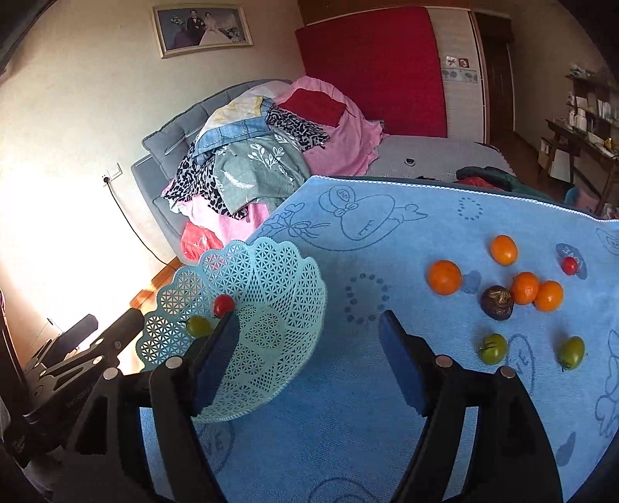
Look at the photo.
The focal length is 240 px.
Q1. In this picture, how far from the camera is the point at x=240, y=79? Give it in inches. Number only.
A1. 70.8

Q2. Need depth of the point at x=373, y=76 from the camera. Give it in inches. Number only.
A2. 86.8

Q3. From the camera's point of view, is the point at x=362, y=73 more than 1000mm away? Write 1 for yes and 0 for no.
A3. 1

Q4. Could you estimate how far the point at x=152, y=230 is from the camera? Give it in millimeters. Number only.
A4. 1471

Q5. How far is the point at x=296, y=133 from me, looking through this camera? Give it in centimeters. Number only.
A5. 108.5

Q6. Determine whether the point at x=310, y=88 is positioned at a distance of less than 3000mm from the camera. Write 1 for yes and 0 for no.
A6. 1

